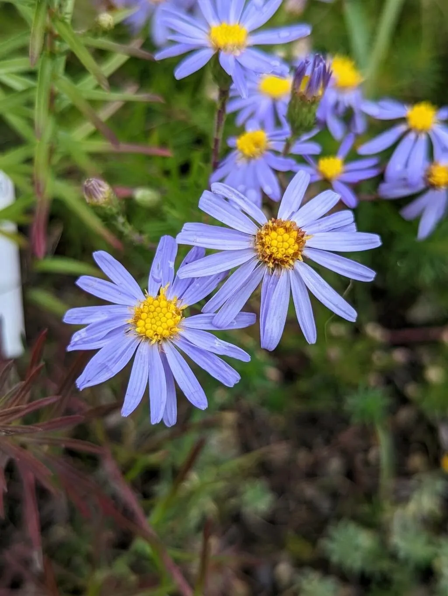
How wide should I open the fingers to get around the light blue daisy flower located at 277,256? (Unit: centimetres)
That'd be about 3.7cm.
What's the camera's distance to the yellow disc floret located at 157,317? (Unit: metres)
0.159m or so.
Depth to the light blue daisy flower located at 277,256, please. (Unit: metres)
About 0.158m.
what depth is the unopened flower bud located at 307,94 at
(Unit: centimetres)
Close to 17.3cm.
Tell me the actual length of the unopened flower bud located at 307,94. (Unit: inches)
It's about 0.7in long.
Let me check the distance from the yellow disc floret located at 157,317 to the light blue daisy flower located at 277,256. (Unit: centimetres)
Best guess: 2.5cm.
